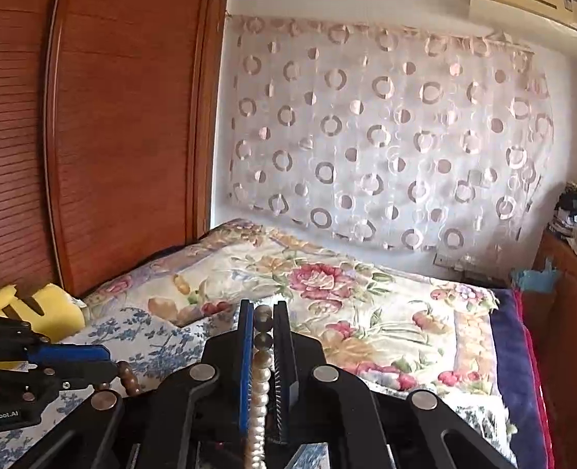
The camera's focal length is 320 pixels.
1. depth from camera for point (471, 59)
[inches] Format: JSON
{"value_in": 59.7}
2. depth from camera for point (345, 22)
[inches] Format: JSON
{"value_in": 69.0}
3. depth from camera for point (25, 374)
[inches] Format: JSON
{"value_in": 4.8}
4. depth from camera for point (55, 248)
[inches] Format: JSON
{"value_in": 31.2}
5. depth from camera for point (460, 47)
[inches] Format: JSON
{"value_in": 59.7}
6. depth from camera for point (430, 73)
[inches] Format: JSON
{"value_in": 65.2}
